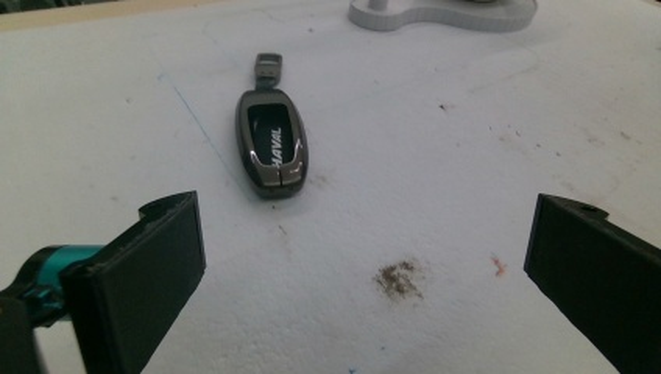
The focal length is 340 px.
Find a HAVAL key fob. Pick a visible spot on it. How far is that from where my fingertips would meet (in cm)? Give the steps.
Where the fingertips would meet: pixel (361, 206), depth ≈ 11.2 cm
HAVAL key fob: pixel (272, 141), depth ≈ 19.5 cm
Ahead = object depth - fingertip depth = 19.5 - 11.2 = 8.3 cm
Right of the fingertips ≈ -4.4 cm
Down from the fingertips ≈ -3.3 cm
Total distance = √(ahead² + right² + down²) = √(8.3² + (-4.4)² + (-3.3)²) = 10.0 cm
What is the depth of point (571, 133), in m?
0.260
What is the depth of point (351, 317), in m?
0.147
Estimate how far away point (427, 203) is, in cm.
19.4
